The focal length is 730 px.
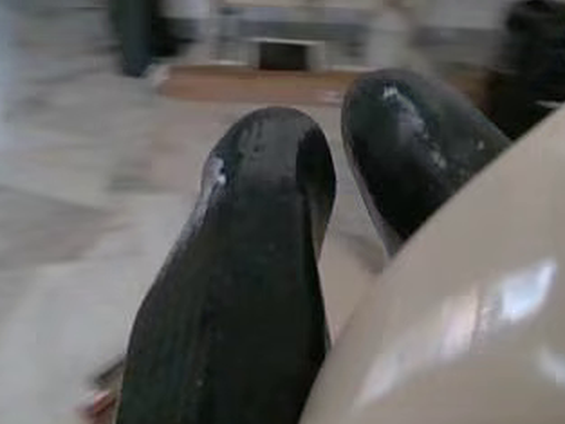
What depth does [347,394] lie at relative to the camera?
0.074 metres

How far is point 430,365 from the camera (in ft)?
0.223

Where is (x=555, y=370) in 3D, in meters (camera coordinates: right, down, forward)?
(0.022, 0.013, 0.061)

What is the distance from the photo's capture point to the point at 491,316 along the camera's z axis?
0.066 metres

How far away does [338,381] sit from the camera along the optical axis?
0.077 metres

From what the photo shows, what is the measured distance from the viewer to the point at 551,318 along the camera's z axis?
2.43 inches

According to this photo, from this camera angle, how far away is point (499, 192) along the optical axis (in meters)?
0.073

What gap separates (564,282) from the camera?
6.2 centimetres

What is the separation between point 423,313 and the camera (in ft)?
0.236

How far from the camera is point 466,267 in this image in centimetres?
7.1
